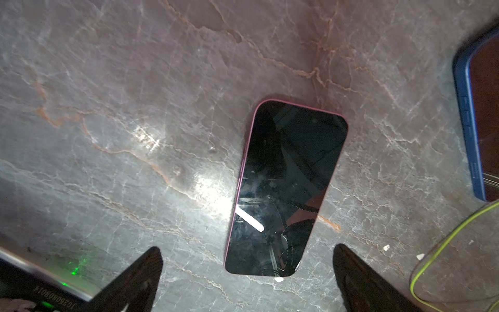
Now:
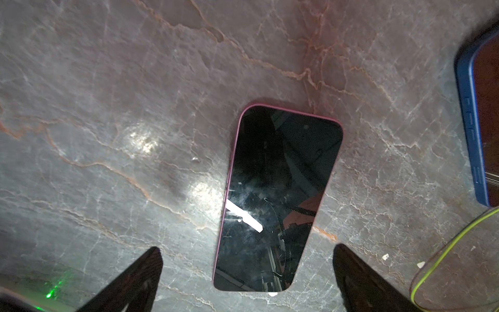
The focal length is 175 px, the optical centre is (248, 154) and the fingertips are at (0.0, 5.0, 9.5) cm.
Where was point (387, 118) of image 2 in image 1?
[389, 115]
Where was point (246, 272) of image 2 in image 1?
[255, 257]
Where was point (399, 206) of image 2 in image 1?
[400, 198]
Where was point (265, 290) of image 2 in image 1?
[272, 274]
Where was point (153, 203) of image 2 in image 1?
[172, 189]
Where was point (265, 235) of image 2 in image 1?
[274, 221]
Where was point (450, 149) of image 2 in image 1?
[449, 145]
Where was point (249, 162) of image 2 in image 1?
[262, 151]
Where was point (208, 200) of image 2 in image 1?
[222, 188]
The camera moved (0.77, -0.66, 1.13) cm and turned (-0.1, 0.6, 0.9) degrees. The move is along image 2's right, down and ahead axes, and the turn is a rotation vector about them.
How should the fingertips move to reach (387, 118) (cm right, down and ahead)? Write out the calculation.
Match in image 1: (389, 115)
Lens distortion: small
Corrected for the turn = (389, 115) rotated by (0.1, -0.6, -0.9) degrees = (385, 113)
Disparity in y = 113 - 118 = -5 px, too small to triangulate
Depth by eye: about 12.8 cm
Right of the camera = (x - centre x) * depth / focal length = (387 - 248) * 12.8 / 175 = 10.2 cm
Down from the camera = (y - centre y) * depth / focal length = (118 - 154) * 12.8 / 175 = -2.6 cm
From the fingertips = (right, down, depth) - fingertips = (10.2, -2.6, 12.8) - (0.0, 5.0, 9.5) = (10.2, -7.6, 3.3) cm
Would closing now pinch that exact spot? no
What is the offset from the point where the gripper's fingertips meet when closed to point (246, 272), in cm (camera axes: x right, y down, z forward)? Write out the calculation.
Match in image 1: (255, 257)
Lens distortion: small
Corrected for the turn = (255, 257) rotated by (0.1, -0.6, -0.9) degrees = (255, 256)
Disparity in y = 256 - 272 = -16 px
Pixels from centre = 256 - 154 = 102 px
Depth = (focal length * move down - pixels from centre * move ahead) / disparity = (175 * (-0.66) - 102 * 1.13) / (-16) = (-115.5 - 115.26) / (-16) = -230.76 / (-16) = 14.4 cm
Right of the camera: about -0.1 cm
Down from the camera: about 9.1 cm
From the fingertips = (right, down, depth) - fingertips = (-0.1, 9.1, 14.4) - (0.0, 5.0, 9.5) = (-0.1, 4.1, 4.9) cm
Would closing now pinch that exact spot? no
